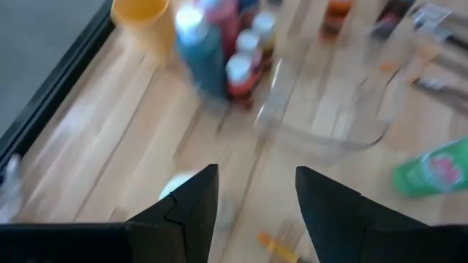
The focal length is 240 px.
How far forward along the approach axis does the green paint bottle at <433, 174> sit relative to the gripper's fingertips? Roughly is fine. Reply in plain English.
To be level with the green paint bottle at <433, 174>, the gripper must still advance 115 millimeters.

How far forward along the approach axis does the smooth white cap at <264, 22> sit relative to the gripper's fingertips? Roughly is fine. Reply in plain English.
To be level with the smooth white cap at <264, 22>, the gripper must still advance 225 millimeters.

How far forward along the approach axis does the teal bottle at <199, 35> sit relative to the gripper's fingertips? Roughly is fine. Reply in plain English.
To be level with the teal bottle at <199, 35>, the gripper must still advance 150 millimeters.

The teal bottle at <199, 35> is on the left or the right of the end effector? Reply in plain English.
The teal bottle at <199, 35> is positioned to the gripper's left.

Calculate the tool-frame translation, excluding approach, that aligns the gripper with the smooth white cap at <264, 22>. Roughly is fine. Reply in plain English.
In the gripper's own frame, pointing the fingers straight at the smooth white cap at <264, 22> calls for a shift of 24 millimeters to the right and 86 millimeters up.

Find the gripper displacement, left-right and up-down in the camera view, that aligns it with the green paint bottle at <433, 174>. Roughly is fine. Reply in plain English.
Along its own axes, the gripper should go toward the green paint bottle at <433, 174> by 191 millimeters to the right and 66 millimeters down.

